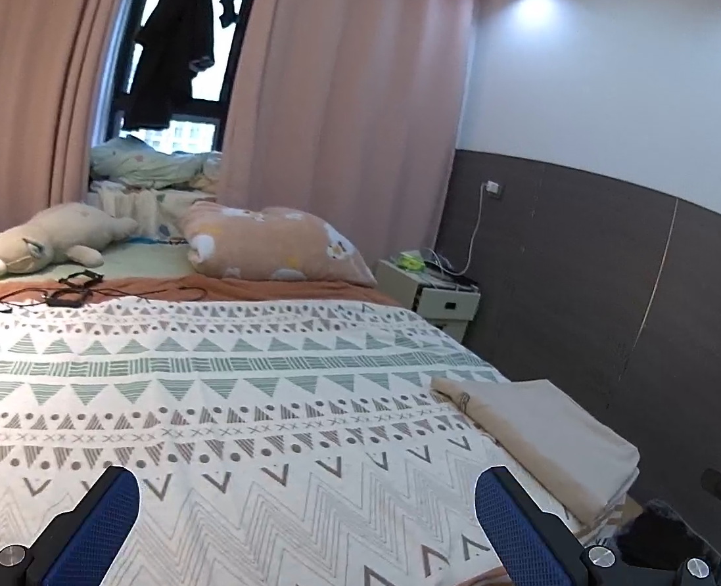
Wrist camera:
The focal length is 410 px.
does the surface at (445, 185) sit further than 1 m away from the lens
yes
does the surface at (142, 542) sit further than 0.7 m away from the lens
no
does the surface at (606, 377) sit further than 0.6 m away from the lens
yes
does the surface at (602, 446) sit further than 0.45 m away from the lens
yes
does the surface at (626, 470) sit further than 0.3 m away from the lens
yes
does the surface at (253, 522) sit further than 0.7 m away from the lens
no
